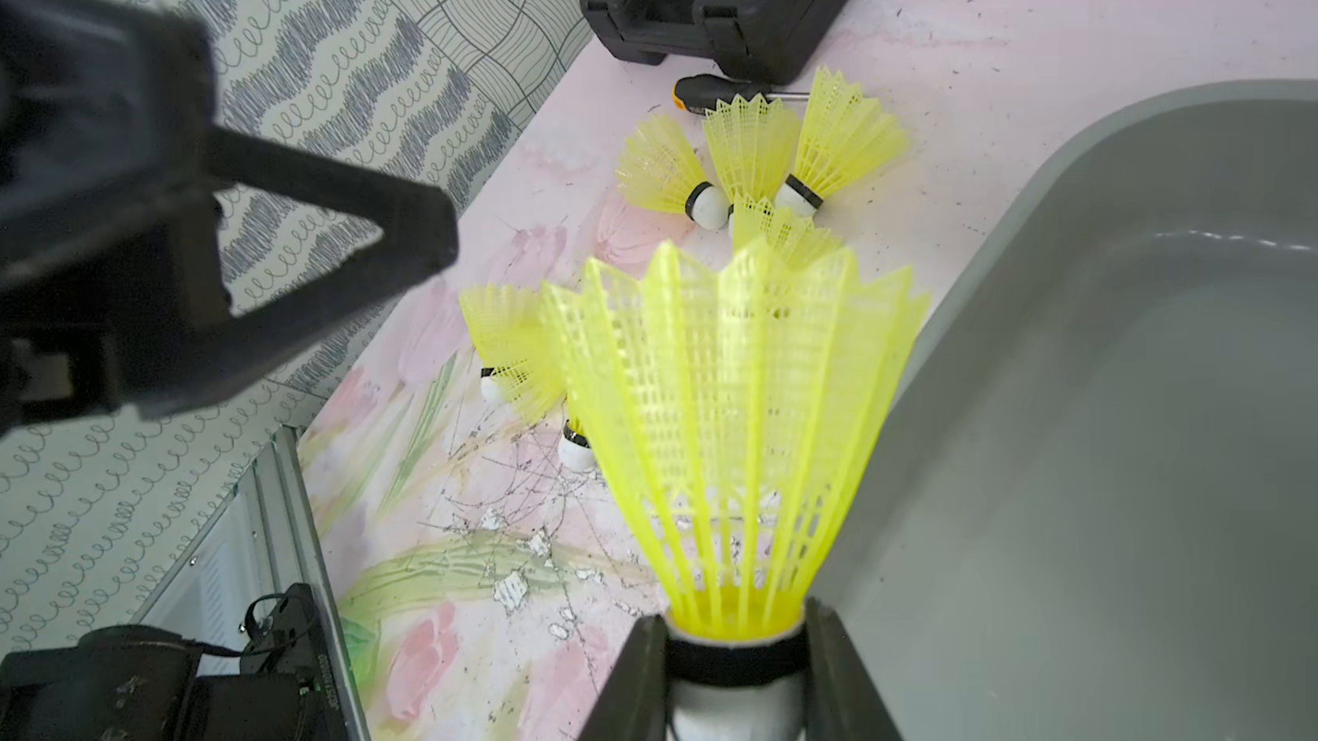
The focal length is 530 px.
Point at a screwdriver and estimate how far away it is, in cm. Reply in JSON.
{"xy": [696, 90], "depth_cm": 40.1}
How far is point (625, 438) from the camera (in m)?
0.086
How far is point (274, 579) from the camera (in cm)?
45.0
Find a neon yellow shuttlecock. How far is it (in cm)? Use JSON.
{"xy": [853, 136], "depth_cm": 28.8}
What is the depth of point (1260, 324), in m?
0.199
